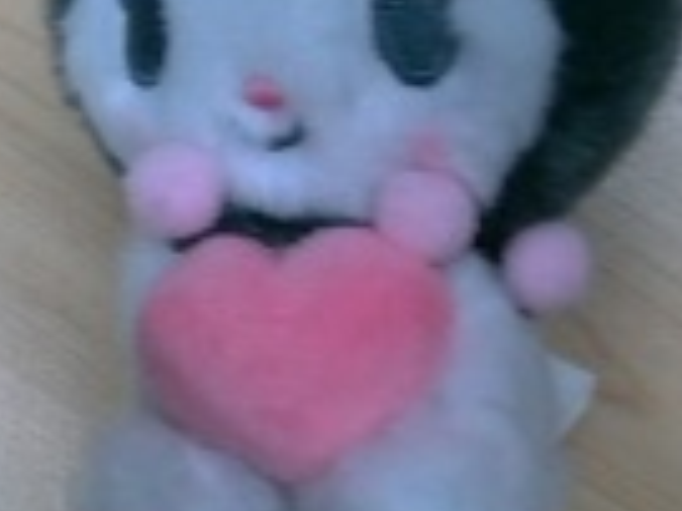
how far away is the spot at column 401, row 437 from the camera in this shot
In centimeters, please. 10 cm
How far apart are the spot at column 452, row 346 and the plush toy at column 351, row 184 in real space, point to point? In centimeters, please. 2 cm
